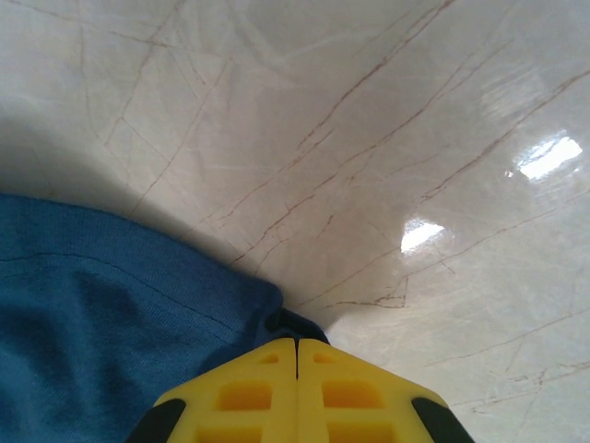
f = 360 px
(1) Tell me: point (229, 73) or point (213, 331), which is nearer the camera?
Solution: point (229, 73)
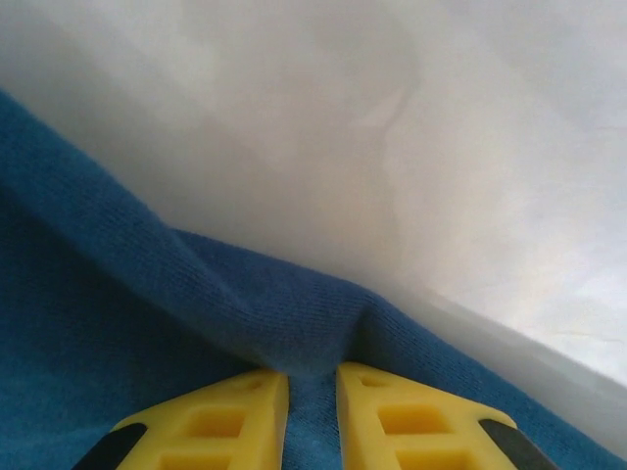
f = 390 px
(2) Tell me: point (530, 374) or point (397, 32), which is nearer the camera?
Solution: point (397, 32)
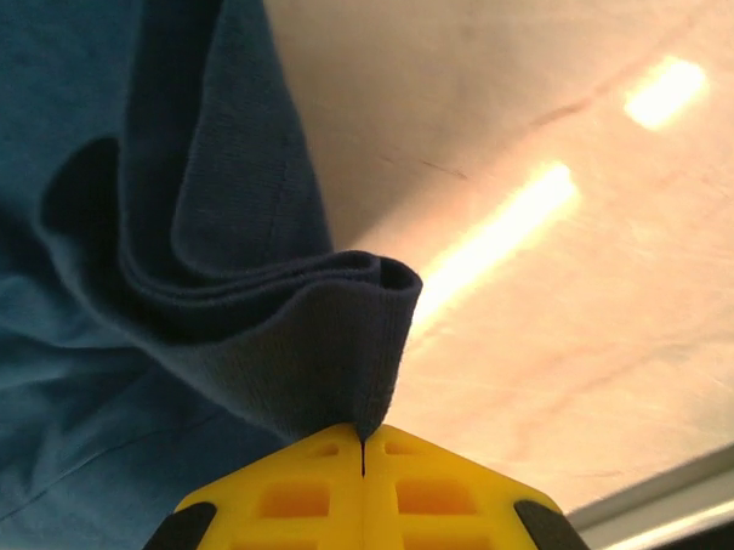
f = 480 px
(3) Tell me: point (644, 56) or point (330, 534), which is nearer the camera?
Solution: point (330, 534)
